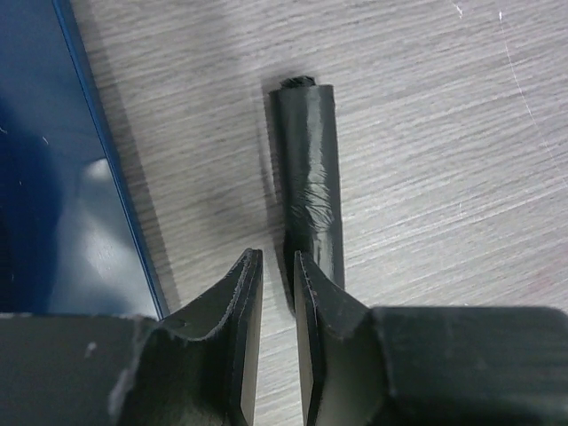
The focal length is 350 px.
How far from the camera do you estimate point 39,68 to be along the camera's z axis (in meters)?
0.126

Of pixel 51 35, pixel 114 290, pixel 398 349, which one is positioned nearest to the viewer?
pixel 398 349

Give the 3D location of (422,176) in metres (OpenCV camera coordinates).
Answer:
(0.070, -0.020, 0.176)

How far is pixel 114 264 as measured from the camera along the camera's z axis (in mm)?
153

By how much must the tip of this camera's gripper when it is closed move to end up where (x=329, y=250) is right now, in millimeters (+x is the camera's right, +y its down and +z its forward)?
(23, -2, 6)

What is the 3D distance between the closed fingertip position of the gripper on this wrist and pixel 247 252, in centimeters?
1.6

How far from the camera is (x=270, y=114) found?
0.152 metres

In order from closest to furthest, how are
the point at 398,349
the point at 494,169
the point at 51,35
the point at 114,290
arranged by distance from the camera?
the point at 398,349, the point at 51,35, the point at 114,290, the point at 494,169

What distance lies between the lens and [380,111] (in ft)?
0.531

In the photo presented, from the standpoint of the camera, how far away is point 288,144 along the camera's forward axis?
0.469ft

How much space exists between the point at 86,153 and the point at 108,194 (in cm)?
1.8

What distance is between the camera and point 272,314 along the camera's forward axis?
182mm

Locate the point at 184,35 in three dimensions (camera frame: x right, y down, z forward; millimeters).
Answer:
(-40, -70, 136)

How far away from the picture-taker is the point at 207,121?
14.7cm

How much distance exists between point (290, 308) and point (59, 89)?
0.140 metres

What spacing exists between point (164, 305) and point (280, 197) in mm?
76

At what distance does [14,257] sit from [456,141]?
0.686 ft

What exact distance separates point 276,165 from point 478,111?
0.346 feet

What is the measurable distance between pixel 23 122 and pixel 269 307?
13.3 cm

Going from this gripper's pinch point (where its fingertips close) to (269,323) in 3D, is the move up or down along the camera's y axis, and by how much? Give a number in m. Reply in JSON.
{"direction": "down", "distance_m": 0.039}

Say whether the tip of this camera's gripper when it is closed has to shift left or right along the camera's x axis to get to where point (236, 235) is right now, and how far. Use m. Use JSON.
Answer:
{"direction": "left", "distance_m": 0.019}

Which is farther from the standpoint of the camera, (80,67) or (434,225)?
(434,225)

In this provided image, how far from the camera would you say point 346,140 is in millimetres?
162

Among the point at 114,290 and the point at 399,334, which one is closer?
the point at 399,334

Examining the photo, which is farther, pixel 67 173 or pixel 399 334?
pixel 67 173

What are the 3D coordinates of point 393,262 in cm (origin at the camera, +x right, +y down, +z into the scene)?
(5.9, 2.6, 18.8)

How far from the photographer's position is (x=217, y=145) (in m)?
0.151
